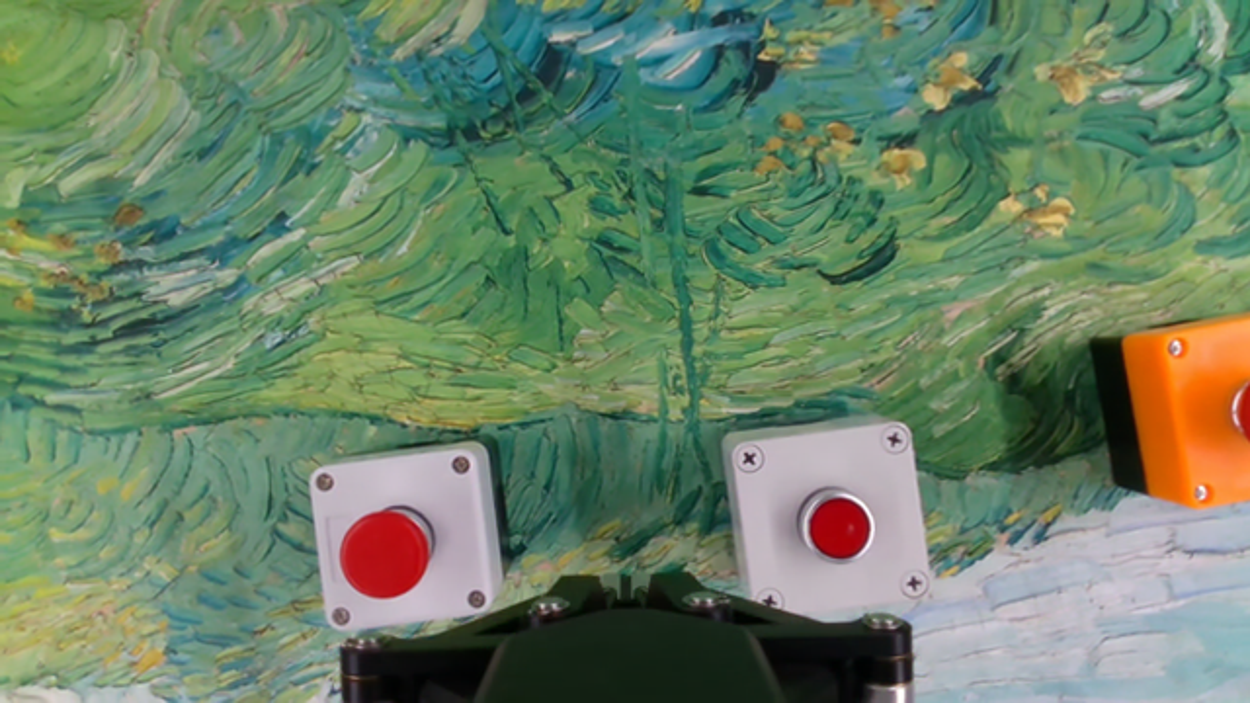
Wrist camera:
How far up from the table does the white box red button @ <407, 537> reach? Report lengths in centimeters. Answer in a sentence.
It's 9.6 centimeters tall.
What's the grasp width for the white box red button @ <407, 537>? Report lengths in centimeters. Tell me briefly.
Around 7.7 centimeters, I'd say.
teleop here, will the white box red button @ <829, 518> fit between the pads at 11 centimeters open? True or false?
true
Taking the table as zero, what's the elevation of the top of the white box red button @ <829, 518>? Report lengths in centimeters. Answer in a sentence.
It reaches 9.5 centimeters.
